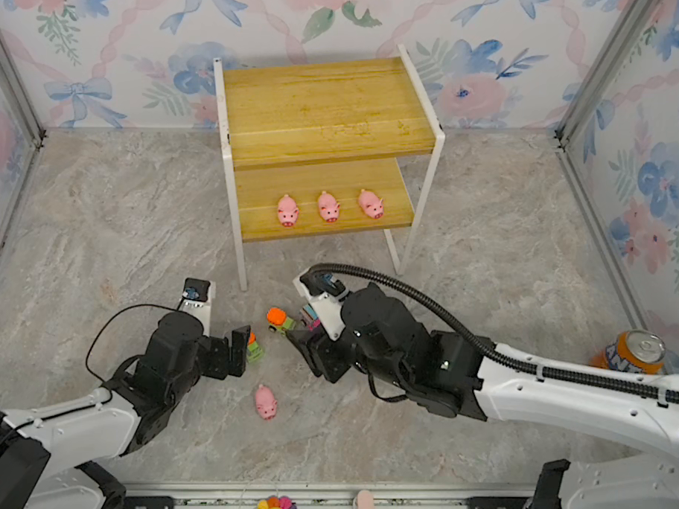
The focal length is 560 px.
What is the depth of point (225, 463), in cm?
81.1
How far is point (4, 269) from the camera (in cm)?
103.7
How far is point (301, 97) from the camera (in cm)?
80.9
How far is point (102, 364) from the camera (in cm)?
90.3
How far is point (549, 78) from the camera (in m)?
1.14
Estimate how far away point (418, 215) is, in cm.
85.9
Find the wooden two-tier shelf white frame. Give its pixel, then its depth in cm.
(304, 132), 76.8 cm
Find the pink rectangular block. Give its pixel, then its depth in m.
(366, 499), 0.753 m
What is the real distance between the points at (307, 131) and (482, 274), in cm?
46.9
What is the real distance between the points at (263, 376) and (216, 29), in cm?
63.3
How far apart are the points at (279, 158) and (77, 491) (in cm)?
45.4
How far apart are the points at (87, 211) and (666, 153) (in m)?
1.06
